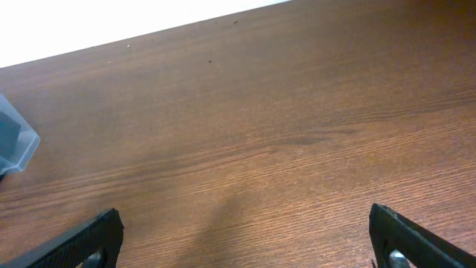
lateral delta fingertips to the container @ [15, 145]
Report lengths in cm.
29.5 to the left
Estimate the camera's range to the container @ [15, 145]. Report lengths in cm. Leave out the unit.
31.8
